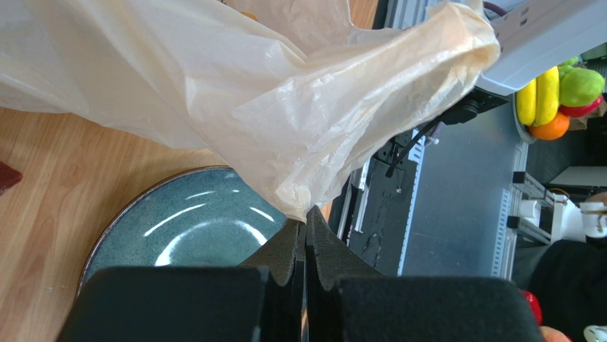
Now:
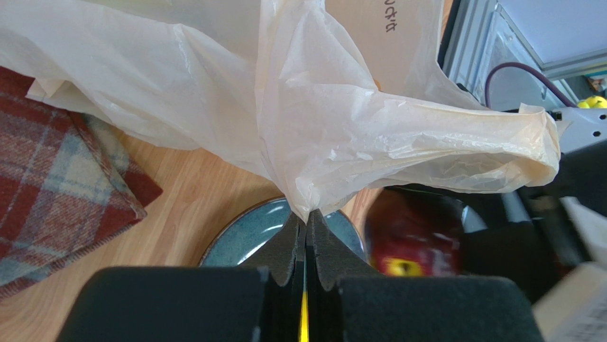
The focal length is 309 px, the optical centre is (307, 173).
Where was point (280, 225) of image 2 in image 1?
[202, 204]
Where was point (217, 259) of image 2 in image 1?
[115, 253]
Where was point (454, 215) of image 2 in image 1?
moved
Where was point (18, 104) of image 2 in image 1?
out of view
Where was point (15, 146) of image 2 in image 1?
out of view
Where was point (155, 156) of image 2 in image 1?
[7, 131]
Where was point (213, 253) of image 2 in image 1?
[107, 247]
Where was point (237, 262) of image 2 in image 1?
[147, 253]
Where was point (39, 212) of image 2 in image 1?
out of view
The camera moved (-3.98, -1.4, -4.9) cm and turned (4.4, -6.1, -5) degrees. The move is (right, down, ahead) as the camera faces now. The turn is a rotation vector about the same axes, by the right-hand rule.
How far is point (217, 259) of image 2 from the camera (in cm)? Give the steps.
Match in image 1: (115, 253)
Lens distortion: small
Corrected for the turn = (115, 253) rotated by (-4.4, 6.1, 5) degrees = (148, 258)
Disparity in x = 148 - 217 = -69 px
Pixels from centre = 148 - 307 = -159 px
Depth = (focal length · move right - pixels from centre · move ahead) / disparity = (309 · (-3.98) - (-159) · (-4.9)) / (-69) = (-1229.82 - 779.1) / (-69) = -2008.92 / (-69) = 29.1 cm
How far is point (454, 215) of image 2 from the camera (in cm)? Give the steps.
Match in image 1: it moved, so can't triangulate
Depth by eye ≈ 19.8 cm
